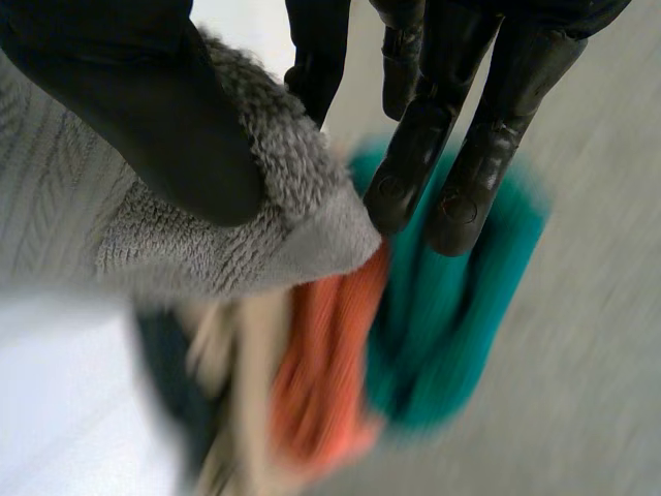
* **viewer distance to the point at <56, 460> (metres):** 0.205
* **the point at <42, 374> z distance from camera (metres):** 0.202
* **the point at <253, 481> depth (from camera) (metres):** 0.251
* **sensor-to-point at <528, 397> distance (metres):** 0.677
